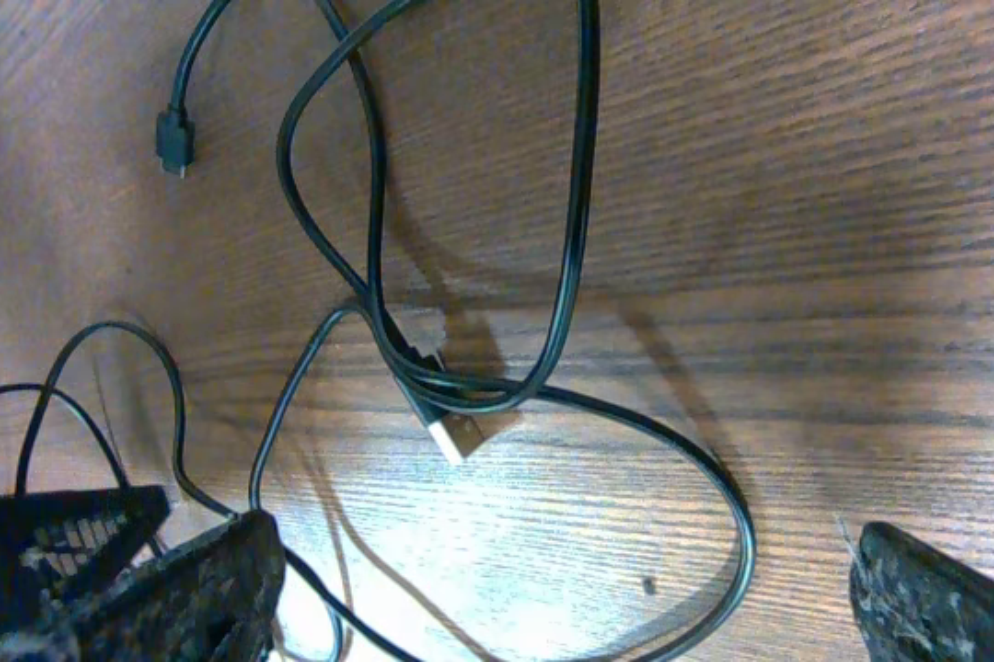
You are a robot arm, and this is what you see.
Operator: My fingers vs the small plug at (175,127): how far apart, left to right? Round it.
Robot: 0.13 m to the left
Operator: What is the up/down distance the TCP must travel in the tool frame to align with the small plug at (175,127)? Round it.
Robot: 0.05 m up
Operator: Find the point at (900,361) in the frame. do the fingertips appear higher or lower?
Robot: lower
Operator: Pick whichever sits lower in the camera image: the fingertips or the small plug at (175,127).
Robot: the fingertips
